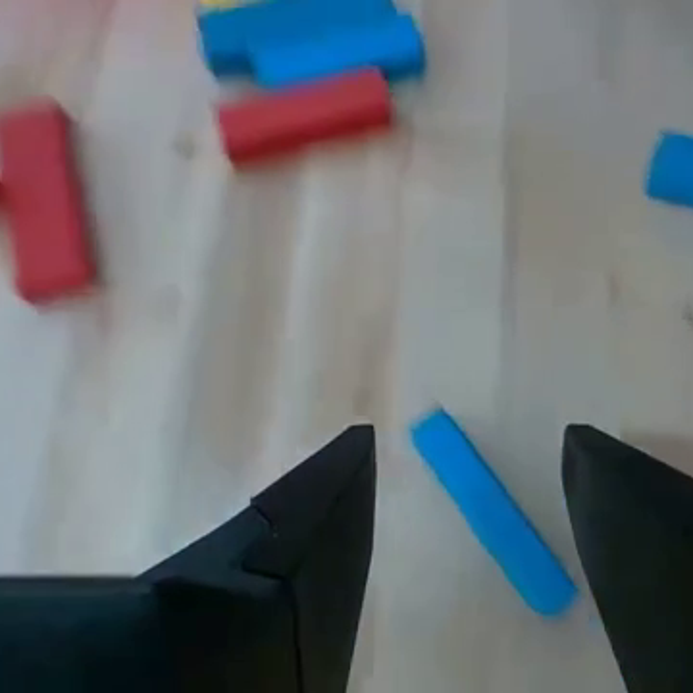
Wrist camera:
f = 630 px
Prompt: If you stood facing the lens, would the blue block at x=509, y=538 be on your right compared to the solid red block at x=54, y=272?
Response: no

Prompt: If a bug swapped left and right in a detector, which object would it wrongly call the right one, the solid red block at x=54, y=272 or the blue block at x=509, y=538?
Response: the solid red block

